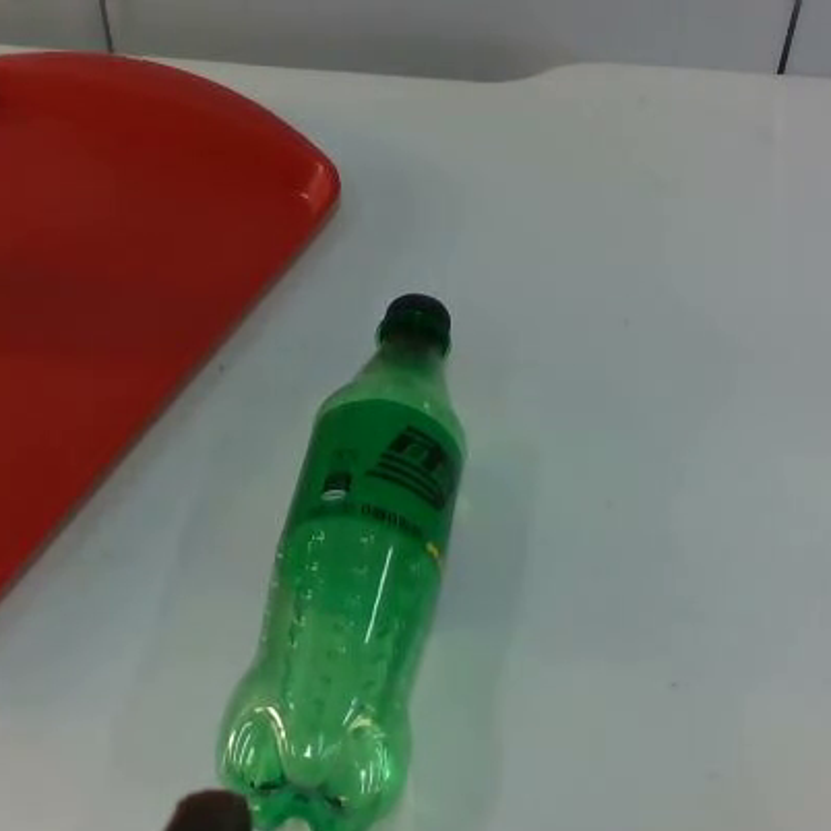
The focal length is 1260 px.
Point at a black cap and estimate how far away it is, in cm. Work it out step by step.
Position in the image: (416, 319)
Endpoints: (386, 315), (448, 328)
Size in pixels = sqrt((448 - 386)**2 + (328 - 315)**2) = 63 px
Actual size ~ 2.7 cm
Distance from the camera = focal length * actual size / size in pixels = 1260 * 2.7 / 63 = 54.0 cm
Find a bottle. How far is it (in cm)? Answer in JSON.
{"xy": [315, 728], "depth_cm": 40.1}
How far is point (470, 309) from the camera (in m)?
0.595
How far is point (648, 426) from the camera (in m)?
0.540
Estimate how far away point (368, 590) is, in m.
0.424
